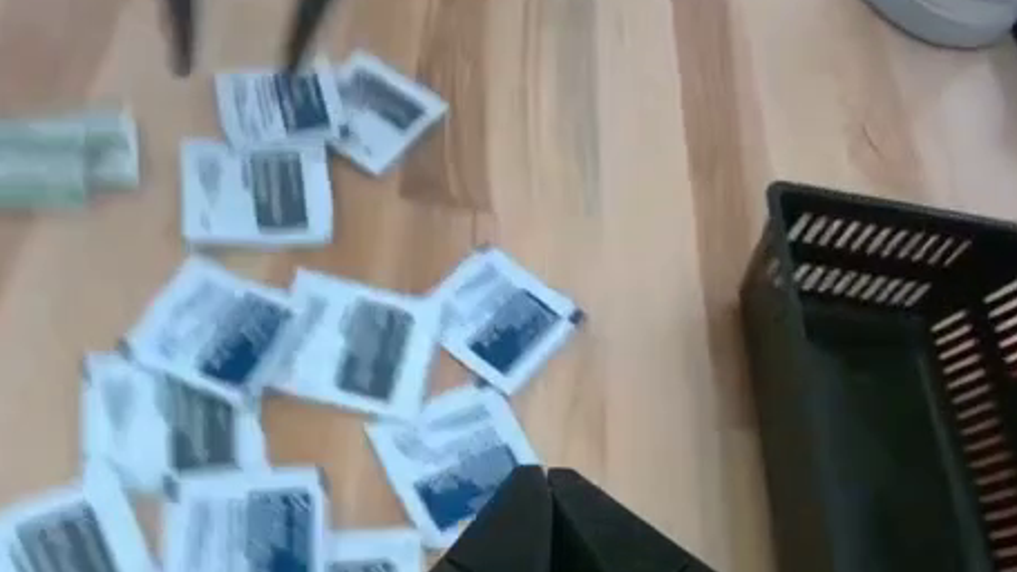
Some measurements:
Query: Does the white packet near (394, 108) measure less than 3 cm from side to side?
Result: nope
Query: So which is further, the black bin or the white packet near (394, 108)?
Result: the white packet
